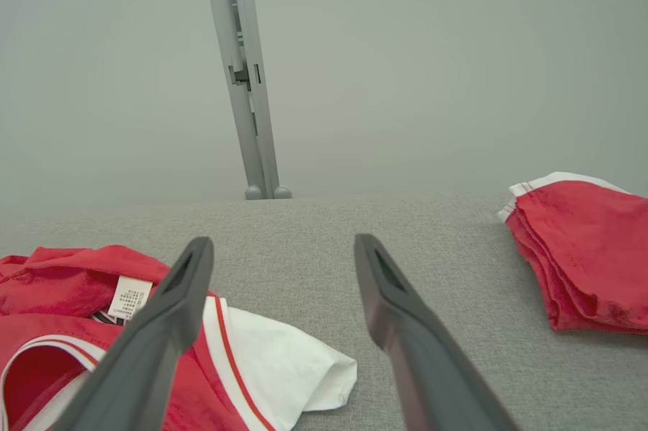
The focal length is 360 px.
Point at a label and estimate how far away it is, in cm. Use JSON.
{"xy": [132, 291], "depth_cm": 27.7}
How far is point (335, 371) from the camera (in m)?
0.239
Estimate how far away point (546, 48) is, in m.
0.568
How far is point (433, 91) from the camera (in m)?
0.633
